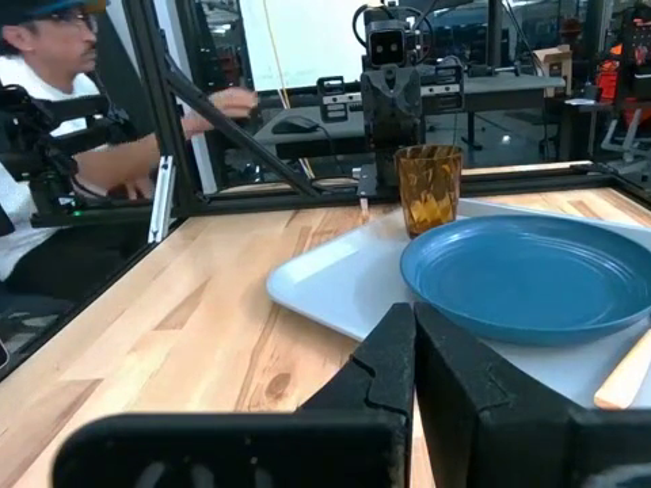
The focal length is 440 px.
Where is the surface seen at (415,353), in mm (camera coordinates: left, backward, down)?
(-17, -79, 20)

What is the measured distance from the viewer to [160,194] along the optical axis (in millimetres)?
726

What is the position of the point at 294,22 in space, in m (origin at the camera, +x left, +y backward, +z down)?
(0.192, -2.890, -1.453)

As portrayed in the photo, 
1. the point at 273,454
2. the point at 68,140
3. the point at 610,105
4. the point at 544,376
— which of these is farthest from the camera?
the point at 610,105

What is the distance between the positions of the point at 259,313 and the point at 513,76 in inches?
41.57

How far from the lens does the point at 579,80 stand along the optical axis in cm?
260.1

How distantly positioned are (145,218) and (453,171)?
1.735 ft

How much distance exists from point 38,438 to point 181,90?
0.526 m

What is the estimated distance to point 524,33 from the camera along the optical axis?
308.3 cm

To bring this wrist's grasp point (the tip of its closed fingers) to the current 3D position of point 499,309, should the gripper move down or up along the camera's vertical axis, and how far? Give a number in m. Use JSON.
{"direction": "down", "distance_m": 0.044}

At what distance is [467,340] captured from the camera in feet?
0.259

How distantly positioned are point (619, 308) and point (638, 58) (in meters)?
2.041

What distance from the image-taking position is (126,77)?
303.5cm

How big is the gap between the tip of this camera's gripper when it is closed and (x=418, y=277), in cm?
34.1

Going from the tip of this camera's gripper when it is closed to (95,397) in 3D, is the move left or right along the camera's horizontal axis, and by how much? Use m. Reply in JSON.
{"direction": "left", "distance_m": 0.207}

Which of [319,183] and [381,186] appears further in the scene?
[319,183]

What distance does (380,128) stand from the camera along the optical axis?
0.696m

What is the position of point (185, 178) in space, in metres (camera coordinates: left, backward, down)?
(0.232, -0.762, -0.110)

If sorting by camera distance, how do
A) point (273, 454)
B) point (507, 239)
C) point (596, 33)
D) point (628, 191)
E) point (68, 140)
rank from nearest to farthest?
point (273, 454)
point (507, 239)
point (628, 191)
point (68, 140)
point (596, 33)

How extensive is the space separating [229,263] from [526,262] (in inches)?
14.40

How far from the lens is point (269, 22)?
2916mm

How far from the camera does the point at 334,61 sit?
297.5 centimetres

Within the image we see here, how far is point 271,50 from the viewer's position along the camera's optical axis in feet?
9.799

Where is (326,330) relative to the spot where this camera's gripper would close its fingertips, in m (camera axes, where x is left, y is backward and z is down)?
(0.021, -0.312, 0.064)

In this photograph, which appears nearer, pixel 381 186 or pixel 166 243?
pixel 166 243

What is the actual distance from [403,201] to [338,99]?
15.8cm

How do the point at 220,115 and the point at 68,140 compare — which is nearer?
the point at 220,115
